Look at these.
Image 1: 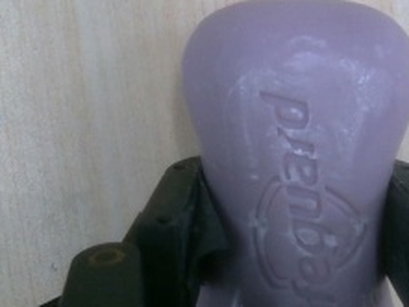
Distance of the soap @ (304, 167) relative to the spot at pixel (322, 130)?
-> 0.7 cm
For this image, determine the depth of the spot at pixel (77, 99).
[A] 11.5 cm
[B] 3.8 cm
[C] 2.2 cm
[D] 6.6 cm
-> [A]
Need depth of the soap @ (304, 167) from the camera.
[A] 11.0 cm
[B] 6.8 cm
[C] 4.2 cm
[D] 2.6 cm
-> [B]
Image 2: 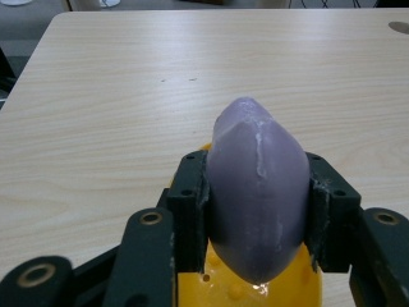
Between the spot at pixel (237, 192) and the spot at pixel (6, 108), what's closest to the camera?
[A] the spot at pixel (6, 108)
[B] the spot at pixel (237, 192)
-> [B]
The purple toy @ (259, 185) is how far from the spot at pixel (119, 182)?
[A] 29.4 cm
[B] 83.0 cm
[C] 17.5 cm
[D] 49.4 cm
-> [C]
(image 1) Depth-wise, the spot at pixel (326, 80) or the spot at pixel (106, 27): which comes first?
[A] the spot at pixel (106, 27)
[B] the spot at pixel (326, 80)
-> [B]
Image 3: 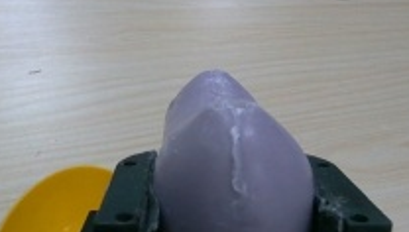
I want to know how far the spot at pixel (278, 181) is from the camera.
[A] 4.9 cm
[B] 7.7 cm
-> [B]
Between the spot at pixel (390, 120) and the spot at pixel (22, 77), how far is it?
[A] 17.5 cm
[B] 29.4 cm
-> [B]
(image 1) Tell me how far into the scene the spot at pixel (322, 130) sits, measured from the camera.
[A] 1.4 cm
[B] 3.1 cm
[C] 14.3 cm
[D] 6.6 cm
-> [D]
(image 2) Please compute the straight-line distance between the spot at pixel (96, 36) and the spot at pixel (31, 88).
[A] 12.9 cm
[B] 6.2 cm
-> [A]
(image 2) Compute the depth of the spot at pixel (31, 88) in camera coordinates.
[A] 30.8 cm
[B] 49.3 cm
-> [A]
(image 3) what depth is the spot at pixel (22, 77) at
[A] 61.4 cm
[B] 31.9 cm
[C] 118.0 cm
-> [B]
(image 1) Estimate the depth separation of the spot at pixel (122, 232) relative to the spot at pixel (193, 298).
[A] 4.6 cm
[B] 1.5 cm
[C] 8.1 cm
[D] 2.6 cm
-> [A]
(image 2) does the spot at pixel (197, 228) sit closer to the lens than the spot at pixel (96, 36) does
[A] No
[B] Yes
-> [B]
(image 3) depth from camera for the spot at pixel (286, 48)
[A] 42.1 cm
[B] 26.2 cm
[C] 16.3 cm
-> [A]
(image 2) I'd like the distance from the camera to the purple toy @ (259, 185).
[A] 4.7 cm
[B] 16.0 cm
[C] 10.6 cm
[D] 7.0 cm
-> [D]
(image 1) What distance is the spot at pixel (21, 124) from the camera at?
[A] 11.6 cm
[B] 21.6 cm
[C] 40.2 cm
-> [A]
